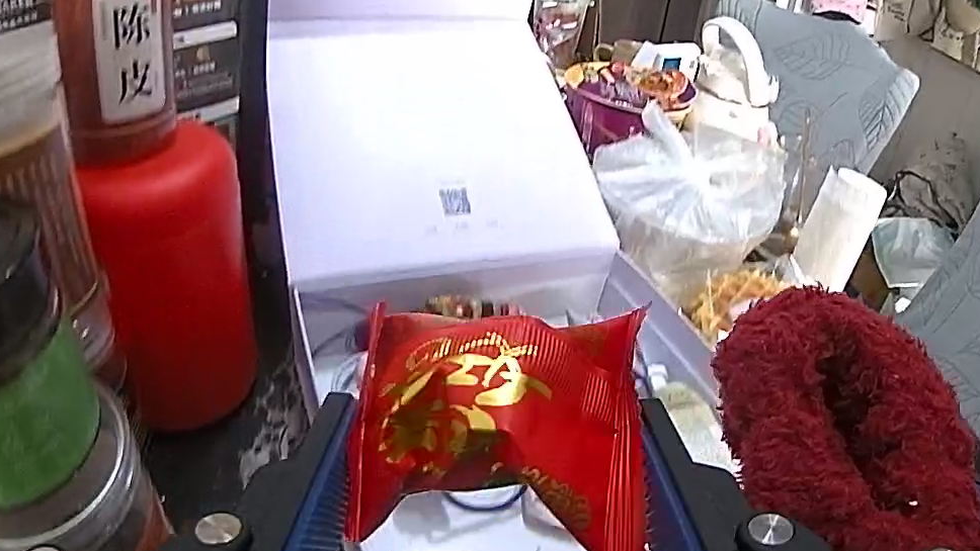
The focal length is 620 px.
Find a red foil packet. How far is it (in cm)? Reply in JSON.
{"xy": [498, 400], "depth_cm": 9.4}
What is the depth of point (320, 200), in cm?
36.9
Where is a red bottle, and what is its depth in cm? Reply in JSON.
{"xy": [166, 213], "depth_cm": 24.5}
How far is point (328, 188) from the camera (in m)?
0.375
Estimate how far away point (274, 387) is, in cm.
35.0
